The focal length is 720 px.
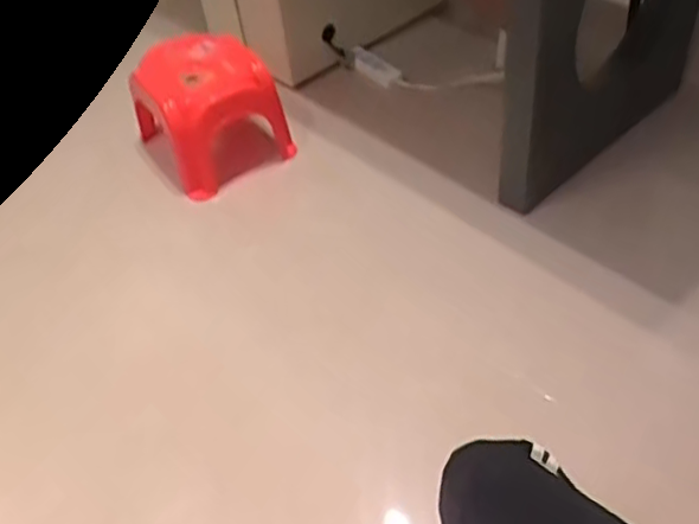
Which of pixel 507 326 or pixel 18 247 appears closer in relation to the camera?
pixel 507 326

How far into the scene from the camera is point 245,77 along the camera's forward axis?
1.94m

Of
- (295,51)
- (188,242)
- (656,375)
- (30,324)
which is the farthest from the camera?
(295,51)

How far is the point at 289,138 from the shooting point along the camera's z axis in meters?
1.99

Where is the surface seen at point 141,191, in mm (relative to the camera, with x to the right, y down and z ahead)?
(-538, -182, 1874)

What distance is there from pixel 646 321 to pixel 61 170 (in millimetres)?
1453

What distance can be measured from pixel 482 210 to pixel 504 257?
17.6 centimetres

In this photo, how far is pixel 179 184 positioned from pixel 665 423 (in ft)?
4.22

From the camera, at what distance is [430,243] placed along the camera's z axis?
159.5 centimetres

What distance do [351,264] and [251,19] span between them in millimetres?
977

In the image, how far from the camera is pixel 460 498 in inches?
23.13

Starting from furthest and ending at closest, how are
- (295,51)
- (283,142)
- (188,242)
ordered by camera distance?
(295,51), (283,142), (188,242)

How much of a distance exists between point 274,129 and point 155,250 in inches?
18.59

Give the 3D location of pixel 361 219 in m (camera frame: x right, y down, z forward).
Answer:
(0.030, -0.101, 1.740)

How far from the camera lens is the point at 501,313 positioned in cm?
151.4

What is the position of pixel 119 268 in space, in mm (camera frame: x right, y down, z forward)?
(-536, 15, 1688)

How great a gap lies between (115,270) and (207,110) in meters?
0.45

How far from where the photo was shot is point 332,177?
5.902 feet

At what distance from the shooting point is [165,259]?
179.1 cm

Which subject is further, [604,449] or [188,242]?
[188,242]

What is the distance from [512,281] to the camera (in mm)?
1504

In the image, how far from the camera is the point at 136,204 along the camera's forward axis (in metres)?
1.86

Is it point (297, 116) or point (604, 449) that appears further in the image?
point (297, 116)
